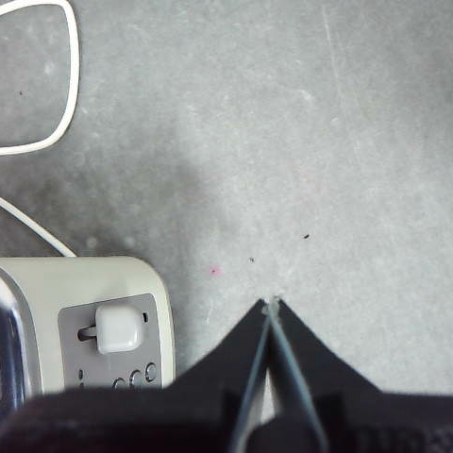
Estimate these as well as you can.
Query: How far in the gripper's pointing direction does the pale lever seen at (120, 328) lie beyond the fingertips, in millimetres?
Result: 100 millimetres
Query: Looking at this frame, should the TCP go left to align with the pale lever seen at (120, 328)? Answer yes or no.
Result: yes
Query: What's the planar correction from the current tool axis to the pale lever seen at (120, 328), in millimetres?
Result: left: 93 millimetres, down: 77 millimetres
